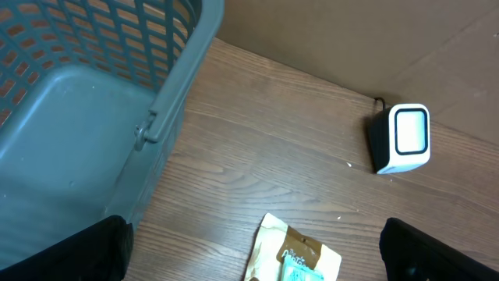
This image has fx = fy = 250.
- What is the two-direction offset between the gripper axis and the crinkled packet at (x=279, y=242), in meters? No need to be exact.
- right by 0.05 m, down by 0.26 m
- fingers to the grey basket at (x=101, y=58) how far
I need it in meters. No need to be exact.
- 0.41 m
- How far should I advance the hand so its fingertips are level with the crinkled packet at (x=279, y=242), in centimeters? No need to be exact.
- 23 cm
